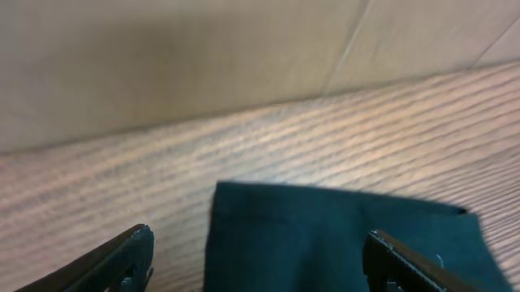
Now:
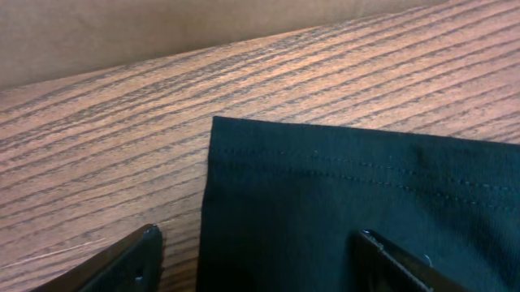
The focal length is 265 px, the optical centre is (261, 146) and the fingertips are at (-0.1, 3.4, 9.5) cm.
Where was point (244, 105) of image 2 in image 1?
[238, 166]
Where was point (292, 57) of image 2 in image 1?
[274, 129]
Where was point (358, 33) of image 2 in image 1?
[323, 111]
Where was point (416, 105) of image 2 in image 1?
[365, 168]
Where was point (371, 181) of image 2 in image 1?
[330, 227]
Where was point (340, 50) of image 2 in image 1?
[309, 124]
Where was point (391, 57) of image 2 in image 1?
[347, 131]
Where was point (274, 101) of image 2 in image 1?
[260, 164]
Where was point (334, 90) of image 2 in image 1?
[305, 155]
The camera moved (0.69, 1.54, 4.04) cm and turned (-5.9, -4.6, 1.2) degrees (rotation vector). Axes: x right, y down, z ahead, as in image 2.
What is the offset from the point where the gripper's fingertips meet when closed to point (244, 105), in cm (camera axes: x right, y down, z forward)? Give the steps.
Same point in image 1: (238, 166)
Lens distortion: small
With the camera's turn undone = (238, 166) rotated by (5.9, 4.6, -1.2) degrees = (260, 139)
Disparity in y = 139 - 105 = 34 px
Pixels from centre = 139 - 146 = -7 px
Depth = (focal length * move down - pixels from centre * move ahead) / disparity = (265 * 1.54 - (-7) * 4.04) / 34 = (408.1 - (-28.28)) / 34 = 436.38 / 34 = 12.8 cm
Right of the camera = (x - centre x) * depth / focal length = (244 - 261) * 12.8 / 265 = -0.8 cm
Down from the camera = (y - centre y) * depth / focal length = (105 - 146) * 12.8 / 265 = -2.0 cm
From the fingertips = (right, down, depth) - fingertips = (-0.8, -2.0, 12.8) - (-0.1, 3.4, 9.5) = (-0.7, -5.4, 3.3) cm
Between the fingers? no
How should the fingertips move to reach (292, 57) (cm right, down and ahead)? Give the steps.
Same point in image 1: (274, 129)
Lens distortion: small
With the camera's turn undone = (274, 129) rotated by (5.9, 4.6, -1.2) degrees = (295, 101)
Disparity in y = 101 - 57 = 44 px
Pixels from centre = 101 - 146 = -45 px
Depth = (focal length * move down - pixels from centre * move ahead) / disparity = (265 * 1.54 - (-45) * 4.04) / 44 = (408.1 - (-181.8)) / 44 = 589.9 / 44 = 13.4 cm
Right of the camera = (x - centre x) * depth / focal length = (292 - 261) * 13.4 / 265 = 1.6 cm
Down from the camera = (y - centre y) * depth / focal length = (57 - 146) * 13.4 / 265 = -4.5 cm
From the fingertips = (right, down, depth) - fingertips = (1.6, -4.5, 13.4) - (-0.1, 3.4, 9.5) = (1.7, -7.9, 3.9) cm
Between the fingers? no
